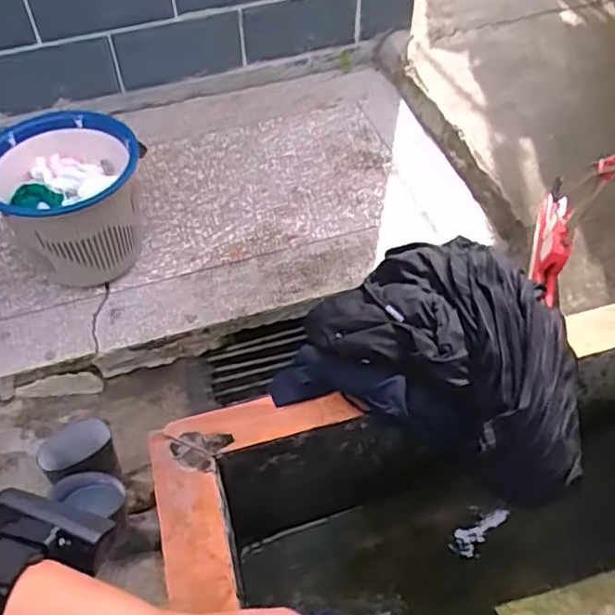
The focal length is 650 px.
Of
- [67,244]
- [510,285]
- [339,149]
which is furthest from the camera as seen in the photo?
[339,149]

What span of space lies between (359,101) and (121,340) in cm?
110.4

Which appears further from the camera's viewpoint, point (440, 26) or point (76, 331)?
point (440, 26)

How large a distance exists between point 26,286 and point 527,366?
1.41m

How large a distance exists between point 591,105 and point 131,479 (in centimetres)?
173.8

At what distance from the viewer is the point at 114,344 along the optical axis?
1545 mm

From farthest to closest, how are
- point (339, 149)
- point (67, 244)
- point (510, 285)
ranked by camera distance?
point (339, 149) → point (67, 244) → point (510, 285)

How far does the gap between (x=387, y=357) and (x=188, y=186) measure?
54.37 inches

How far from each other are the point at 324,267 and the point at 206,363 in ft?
1.30

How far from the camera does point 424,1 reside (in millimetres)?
2413

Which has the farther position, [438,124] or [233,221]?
[438,124]

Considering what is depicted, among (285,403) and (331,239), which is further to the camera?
(331,239)

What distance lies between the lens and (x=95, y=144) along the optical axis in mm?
1573

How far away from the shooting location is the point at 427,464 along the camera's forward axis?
0.84 m

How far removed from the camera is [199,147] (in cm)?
197.8

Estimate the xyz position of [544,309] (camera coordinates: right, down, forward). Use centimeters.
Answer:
(23.8, 0.3, 66.0)

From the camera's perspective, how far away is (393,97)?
6.943 feet

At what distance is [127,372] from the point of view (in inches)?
62.90

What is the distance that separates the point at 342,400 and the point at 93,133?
1.13m

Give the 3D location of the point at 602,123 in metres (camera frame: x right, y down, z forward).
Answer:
(0.898, -0.561, 2.022)

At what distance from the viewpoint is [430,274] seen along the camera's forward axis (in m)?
0.73

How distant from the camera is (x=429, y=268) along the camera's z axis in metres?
0.73

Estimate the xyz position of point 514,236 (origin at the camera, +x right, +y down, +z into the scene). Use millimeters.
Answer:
(549, -188, 1749)
